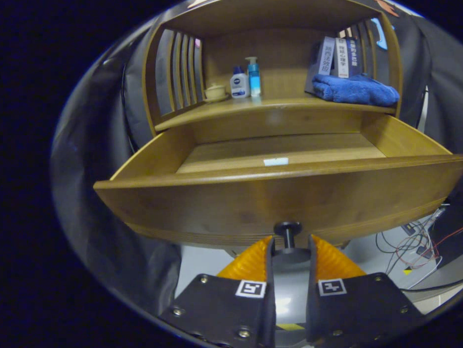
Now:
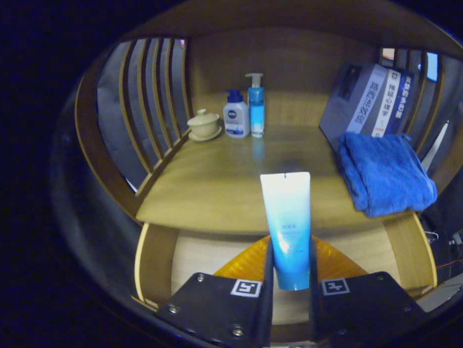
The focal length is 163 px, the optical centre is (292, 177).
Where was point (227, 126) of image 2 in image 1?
[233, 90]
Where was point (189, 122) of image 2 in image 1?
[205, 91]
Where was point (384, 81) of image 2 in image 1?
[334, 44]
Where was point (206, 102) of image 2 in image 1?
[216, 81]
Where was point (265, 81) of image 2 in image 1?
[259, 62]
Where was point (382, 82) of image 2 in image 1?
[333, 45]
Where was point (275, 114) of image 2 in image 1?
[269, 85]
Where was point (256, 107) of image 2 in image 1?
[254, 77]
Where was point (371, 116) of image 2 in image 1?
[333, 66]
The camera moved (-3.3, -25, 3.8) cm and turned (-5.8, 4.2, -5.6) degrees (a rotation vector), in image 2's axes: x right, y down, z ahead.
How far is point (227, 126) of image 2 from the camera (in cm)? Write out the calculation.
In image 1: (233, 90)
Lens distortion: too large to triangulate
Depth ≈ 35.5 cm
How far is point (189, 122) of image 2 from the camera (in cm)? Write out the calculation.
In image 1: (205, 91)
Lens distortion: too large to triangulate
Depth ≈ 31.6 cm
